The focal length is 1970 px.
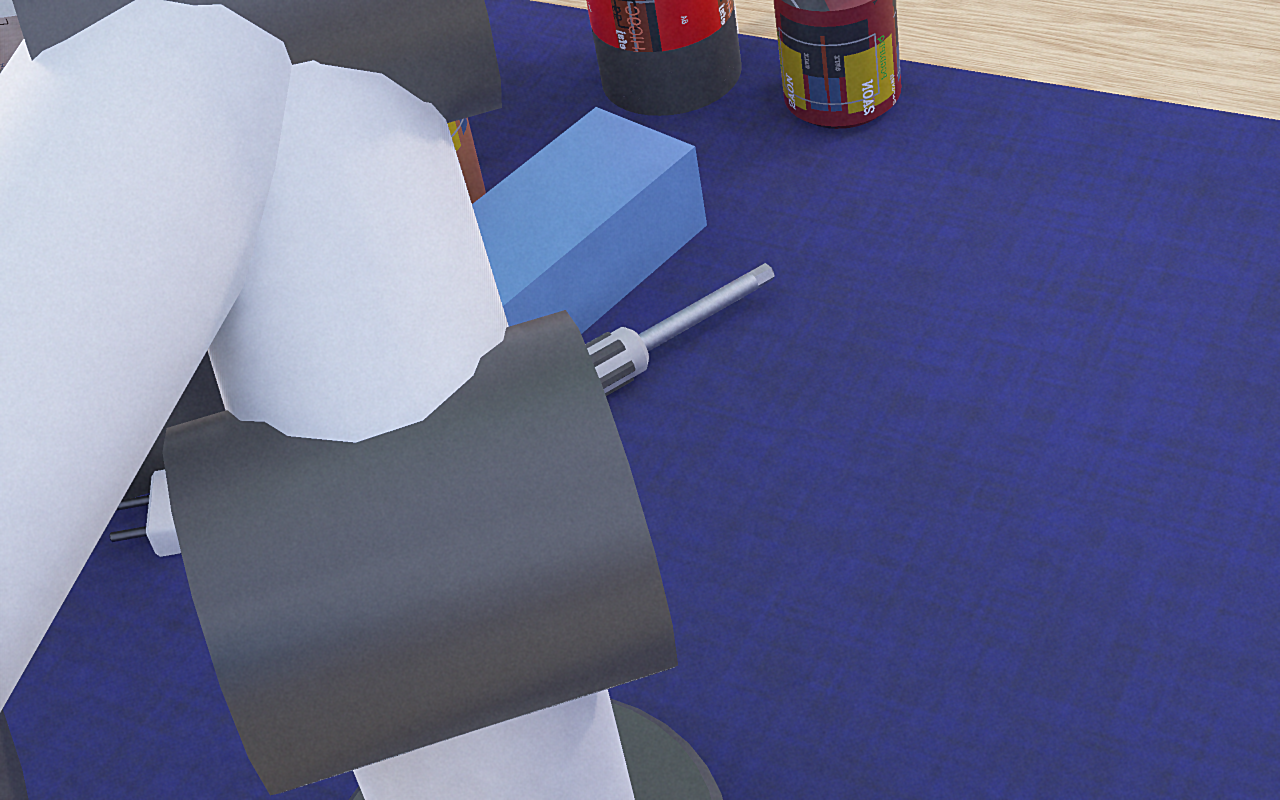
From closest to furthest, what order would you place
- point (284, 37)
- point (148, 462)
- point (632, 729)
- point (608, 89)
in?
point (284, 37) < point (632, 729) < point (148, 462) < point (608, 89)

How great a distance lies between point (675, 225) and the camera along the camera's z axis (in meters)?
0.941

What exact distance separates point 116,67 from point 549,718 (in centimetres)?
22.0

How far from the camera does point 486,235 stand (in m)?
0.902

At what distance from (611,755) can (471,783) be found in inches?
2.41

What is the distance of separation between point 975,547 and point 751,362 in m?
0.149

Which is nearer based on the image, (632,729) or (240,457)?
(240,457)

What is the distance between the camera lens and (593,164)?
930mm

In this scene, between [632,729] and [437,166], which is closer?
[437,166]

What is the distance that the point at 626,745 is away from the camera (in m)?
0.700

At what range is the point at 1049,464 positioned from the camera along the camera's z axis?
81.6 centimetres

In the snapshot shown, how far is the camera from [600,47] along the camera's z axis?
3.367 ft

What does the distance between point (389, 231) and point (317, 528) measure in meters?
0.083

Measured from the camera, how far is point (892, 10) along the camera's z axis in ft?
3.174

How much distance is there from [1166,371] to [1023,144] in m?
0.175

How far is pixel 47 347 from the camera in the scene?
475 millimetres

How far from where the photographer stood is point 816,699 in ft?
2.448

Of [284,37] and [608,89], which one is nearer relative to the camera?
[284,37]

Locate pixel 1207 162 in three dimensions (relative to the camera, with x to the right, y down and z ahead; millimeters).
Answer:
(272, -114, 942)

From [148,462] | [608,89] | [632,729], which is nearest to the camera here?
[632,729]

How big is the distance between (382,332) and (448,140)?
70 millimetres

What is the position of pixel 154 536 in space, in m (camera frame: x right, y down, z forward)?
(-0.207, 0.058, 0.839)

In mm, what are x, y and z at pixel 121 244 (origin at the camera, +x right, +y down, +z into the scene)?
(-129, -39, 490)
